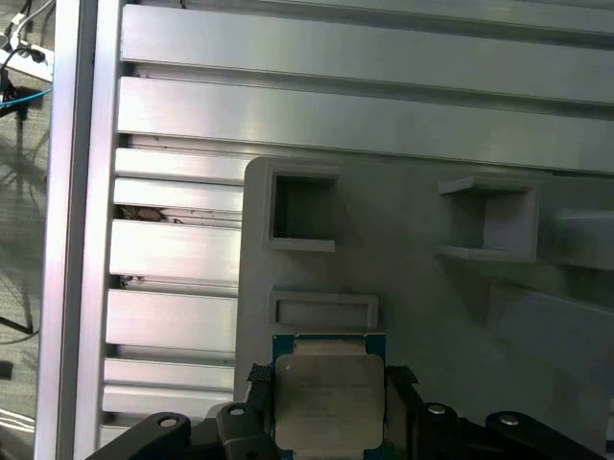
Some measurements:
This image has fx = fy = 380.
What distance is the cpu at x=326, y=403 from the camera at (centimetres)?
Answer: 13.9 centimetres.
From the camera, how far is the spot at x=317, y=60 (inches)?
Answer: 8.3 inches.
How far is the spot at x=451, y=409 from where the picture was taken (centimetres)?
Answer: 10.9 centimetres.
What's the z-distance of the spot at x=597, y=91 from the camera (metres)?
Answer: 0.216 metres.
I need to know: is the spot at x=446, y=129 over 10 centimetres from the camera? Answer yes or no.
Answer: Yes.
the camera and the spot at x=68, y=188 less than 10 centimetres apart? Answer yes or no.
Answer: No.
